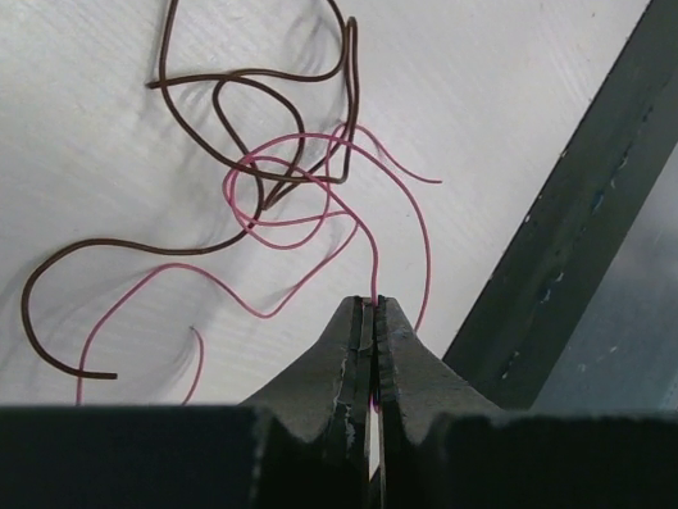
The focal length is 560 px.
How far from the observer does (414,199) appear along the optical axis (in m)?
0.25

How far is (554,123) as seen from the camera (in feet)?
0.97

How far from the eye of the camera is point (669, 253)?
0.49 meters

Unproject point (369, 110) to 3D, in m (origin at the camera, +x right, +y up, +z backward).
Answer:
(0.011, 0.056, -0.215)

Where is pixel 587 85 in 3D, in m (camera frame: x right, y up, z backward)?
(0.141, 0.096, -0.304)

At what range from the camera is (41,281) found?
164 millimetres

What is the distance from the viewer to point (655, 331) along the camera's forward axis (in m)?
0.54

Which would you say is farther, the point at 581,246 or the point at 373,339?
the point at 581,246

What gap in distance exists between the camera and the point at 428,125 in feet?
0.78

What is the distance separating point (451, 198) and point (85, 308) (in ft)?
0.54

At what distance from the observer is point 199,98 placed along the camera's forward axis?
0.17 metres

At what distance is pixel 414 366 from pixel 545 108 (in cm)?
23.6

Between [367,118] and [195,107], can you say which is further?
[367,118]

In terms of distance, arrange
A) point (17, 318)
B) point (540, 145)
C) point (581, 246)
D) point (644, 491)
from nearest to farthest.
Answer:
point (644, 491), point (17, 318), point (540, 145), point (581, 246)

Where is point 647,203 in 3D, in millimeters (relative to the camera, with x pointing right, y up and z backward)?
(241, 40, -417)

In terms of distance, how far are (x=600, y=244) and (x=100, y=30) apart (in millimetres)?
348

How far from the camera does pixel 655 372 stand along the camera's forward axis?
58.5 centimetres

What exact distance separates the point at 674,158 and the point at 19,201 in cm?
44.8

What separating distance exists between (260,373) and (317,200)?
73 mm

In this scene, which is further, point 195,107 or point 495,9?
point 495,9

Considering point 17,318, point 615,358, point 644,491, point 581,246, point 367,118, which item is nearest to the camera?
point 644,491

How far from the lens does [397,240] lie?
25.0cm
